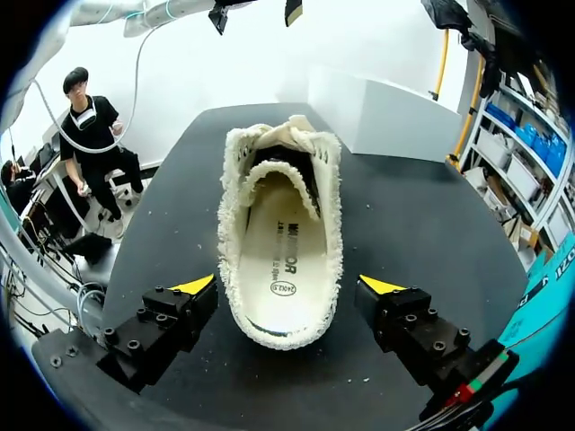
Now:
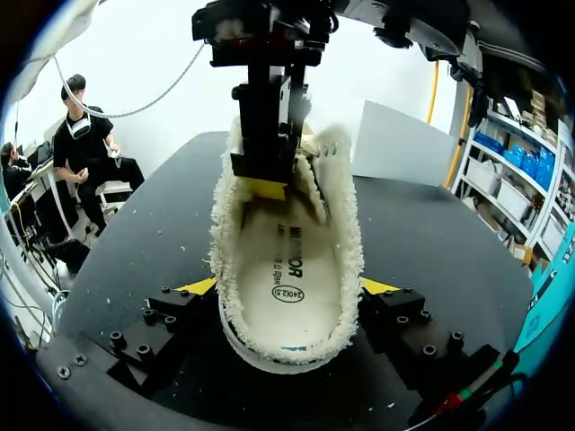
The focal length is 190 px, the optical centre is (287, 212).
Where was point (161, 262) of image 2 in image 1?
[182, 262]
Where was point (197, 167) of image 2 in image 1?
[202, 155]
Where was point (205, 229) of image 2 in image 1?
[216, 225]
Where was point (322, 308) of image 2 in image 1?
[311, 302]
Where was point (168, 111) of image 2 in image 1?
[168, 89]
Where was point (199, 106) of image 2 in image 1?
[199, 79]
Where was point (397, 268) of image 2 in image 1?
[388, 259]
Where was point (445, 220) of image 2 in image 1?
[445, 204]
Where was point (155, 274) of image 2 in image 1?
[179, 273]
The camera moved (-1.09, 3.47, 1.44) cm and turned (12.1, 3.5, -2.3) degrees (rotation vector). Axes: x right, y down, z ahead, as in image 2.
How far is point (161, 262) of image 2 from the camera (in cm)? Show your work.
In image 1: (182, 262)
Lens distortion: too large to triangulate
Estimated depth: about 12.6 cm
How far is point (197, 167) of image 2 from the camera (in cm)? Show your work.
In image 1: (202, 155)
Lens distortion: too large to triangulate
Estimated depth: about 29.5 cm
